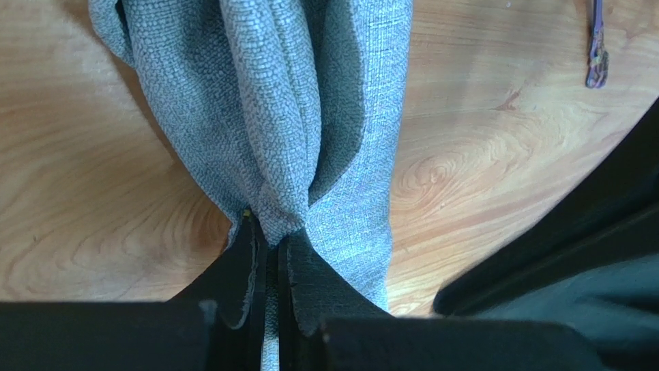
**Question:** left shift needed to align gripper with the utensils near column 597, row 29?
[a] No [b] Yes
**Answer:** a

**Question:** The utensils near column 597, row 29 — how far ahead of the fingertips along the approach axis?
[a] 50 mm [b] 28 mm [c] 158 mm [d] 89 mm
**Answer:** c

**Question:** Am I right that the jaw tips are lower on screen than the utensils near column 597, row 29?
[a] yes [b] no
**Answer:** a

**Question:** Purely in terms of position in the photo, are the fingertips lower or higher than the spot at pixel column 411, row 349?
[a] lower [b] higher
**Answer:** b

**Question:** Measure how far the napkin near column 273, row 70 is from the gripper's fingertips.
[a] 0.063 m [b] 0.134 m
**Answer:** a

